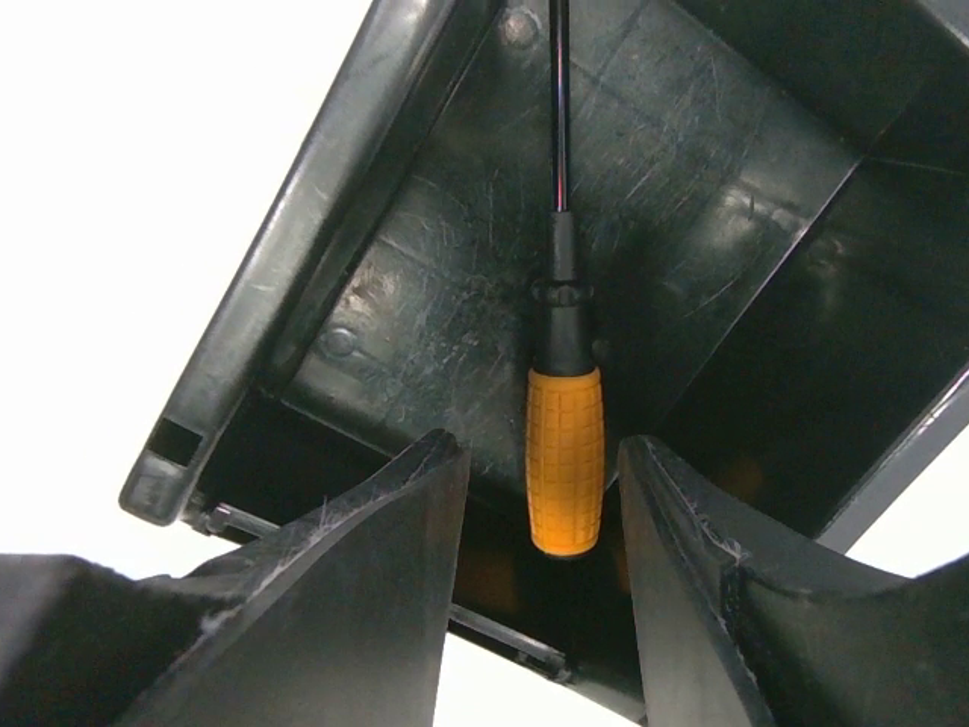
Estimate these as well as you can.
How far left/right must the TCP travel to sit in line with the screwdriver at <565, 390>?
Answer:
0.6 cm right
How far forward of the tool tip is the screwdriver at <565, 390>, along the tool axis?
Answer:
2.2 cm
